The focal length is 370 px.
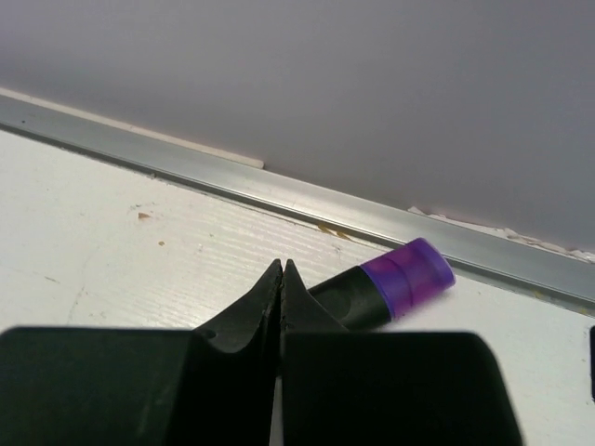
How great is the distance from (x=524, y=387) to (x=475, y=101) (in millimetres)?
115

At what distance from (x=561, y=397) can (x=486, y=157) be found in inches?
3.99

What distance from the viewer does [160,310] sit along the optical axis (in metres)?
0.157

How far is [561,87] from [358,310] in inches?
4.27

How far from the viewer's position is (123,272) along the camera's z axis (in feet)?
0.543

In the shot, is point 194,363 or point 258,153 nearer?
point 194,363

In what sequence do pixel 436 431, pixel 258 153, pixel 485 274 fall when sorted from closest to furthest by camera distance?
pixel 436 431
pixel 485 274
pixel 258 153

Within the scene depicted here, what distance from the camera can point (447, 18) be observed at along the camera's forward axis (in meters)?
0.122

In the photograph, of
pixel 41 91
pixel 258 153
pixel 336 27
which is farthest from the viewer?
pixel 41 91

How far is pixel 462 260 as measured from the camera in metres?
0.187

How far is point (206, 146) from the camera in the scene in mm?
225

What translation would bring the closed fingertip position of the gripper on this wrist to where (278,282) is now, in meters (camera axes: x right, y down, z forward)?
(0.000, 0.001, -0.031)

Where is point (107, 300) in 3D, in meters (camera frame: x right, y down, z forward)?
(-0.084, 0.032, 0.159)

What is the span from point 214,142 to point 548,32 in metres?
0.167

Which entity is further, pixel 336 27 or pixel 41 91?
pixel 41 91

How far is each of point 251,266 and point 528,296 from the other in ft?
0.410

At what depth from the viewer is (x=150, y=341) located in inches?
1.31

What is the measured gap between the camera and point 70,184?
0.189 meters

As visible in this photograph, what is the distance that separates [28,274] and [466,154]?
0.206 metres

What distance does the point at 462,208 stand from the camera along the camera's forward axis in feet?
0.635

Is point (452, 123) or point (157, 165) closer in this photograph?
point (452, 123)

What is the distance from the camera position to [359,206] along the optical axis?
0.203m

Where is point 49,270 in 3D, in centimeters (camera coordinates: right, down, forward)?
(-11.4, 1.9, 16.6)

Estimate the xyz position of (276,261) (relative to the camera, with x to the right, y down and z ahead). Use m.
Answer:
(-0.009, 0.014, 0.155)

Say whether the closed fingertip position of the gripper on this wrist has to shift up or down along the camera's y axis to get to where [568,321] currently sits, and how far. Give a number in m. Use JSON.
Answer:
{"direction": "down", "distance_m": 0.023}

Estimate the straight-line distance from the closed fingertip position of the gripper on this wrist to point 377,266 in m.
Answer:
0.040

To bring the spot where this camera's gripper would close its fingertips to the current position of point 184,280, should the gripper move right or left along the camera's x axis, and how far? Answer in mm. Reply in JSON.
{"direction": "left", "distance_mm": 45}
